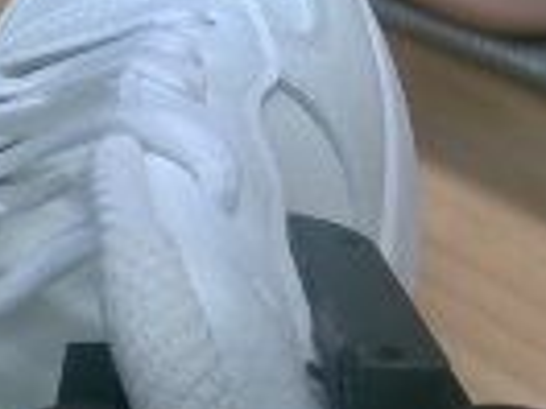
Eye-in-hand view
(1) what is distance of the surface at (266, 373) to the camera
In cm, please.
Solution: around 7.9 centimetres
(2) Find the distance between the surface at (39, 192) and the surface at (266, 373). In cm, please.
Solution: around 5.3 centimetres
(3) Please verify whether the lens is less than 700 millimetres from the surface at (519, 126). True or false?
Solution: true
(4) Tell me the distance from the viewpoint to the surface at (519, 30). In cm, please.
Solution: around 28.2 centimetres
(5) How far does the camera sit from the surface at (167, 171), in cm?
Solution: around 9.6 centimetres
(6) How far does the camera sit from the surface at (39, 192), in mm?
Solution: around 118 millimetres
